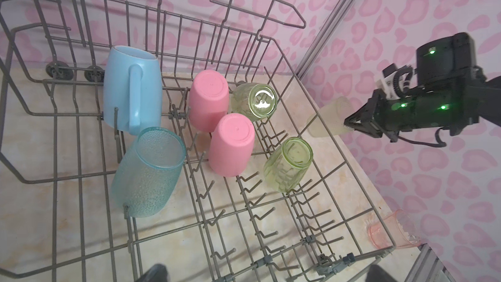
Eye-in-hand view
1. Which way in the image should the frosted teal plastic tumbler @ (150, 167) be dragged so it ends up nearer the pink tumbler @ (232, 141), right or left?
right
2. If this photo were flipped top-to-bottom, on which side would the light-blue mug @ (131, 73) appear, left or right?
left
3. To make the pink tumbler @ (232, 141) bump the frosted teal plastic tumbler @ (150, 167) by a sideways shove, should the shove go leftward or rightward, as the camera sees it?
leftward
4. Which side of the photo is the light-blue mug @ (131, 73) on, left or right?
left
